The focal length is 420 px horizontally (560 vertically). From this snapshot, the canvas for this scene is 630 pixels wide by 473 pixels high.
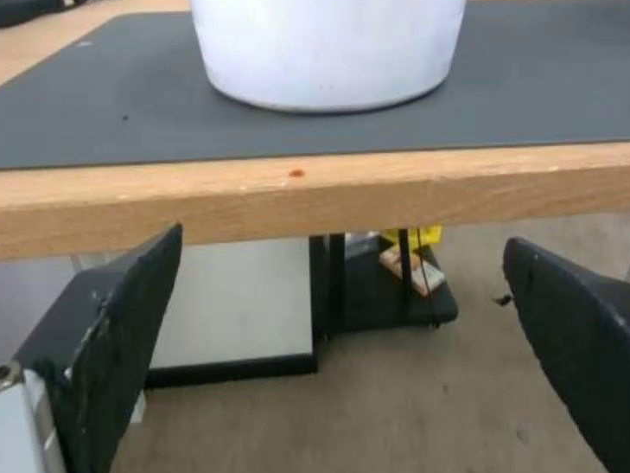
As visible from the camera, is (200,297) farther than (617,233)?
No

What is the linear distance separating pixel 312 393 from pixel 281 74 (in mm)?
920

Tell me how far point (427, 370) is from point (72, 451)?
1137mm

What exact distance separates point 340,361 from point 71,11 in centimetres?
86.4

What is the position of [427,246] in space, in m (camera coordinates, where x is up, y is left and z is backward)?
(-0.027, -0.379, -1.440)

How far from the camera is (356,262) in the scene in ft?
4.482

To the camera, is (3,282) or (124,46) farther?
(3,282)

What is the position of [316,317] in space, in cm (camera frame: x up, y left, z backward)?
(-16.6, -0.4, -114.6)

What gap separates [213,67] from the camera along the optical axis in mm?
292

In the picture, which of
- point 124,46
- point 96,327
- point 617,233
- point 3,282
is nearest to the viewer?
point 96,327

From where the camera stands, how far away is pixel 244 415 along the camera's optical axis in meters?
1.057

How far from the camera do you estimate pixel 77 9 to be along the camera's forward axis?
2.030 feet

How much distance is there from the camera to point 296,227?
220 millimetres

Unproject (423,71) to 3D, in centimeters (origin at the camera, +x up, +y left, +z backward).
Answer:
(7.9, -6.9, -27.3)

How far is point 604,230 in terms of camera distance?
161.8cm

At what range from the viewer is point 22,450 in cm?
6.4

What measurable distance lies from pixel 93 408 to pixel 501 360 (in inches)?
48.45

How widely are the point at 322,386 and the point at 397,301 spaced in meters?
0.300

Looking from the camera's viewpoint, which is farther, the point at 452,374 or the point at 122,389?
the point at 452,374

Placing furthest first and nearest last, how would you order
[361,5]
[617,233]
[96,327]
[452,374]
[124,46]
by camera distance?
[617,233], [452,374], [124,46], [361,5], [96,327]

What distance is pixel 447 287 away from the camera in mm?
1266

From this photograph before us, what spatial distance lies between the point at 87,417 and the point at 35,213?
0.161 metres

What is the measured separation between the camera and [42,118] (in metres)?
0.282
